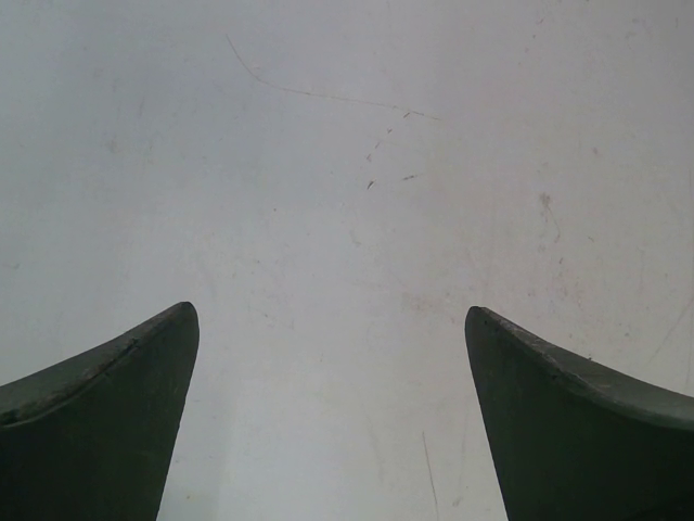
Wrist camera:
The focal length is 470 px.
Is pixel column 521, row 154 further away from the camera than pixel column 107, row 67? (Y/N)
Y

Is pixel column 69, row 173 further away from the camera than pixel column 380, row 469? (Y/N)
N

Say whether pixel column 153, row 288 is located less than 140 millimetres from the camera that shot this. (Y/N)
N

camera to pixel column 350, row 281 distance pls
333 millimetres

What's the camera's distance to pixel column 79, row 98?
284 millimetres

